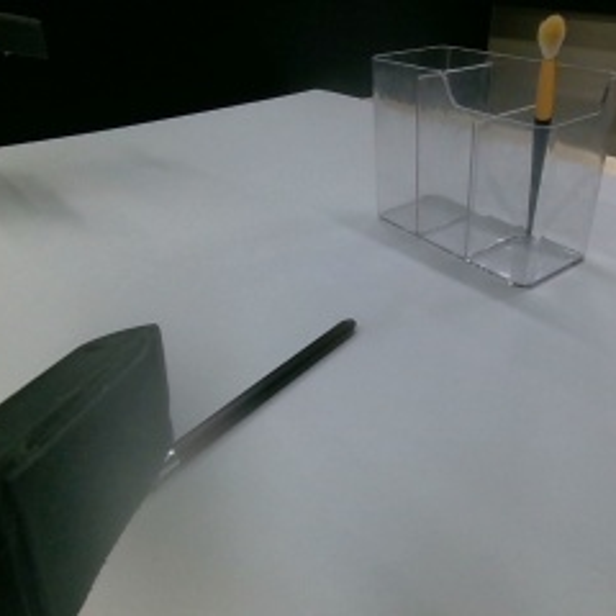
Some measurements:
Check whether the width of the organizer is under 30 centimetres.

yep

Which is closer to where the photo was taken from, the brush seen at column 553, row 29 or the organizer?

the brush

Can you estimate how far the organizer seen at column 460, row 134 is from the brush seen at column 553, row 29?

8.4 centimetres

